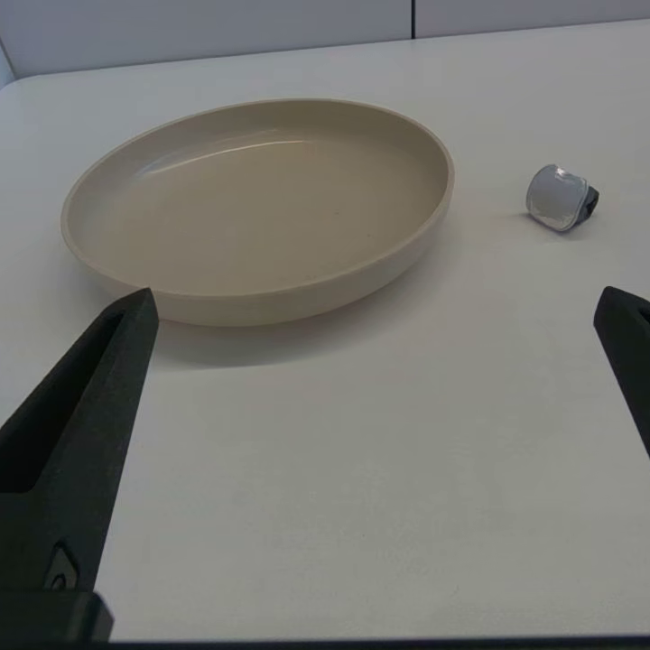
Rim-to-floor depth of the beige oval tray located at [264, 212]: 2.8cm
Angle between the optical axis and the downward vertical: 49°
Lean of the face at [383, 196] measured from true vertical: 79°
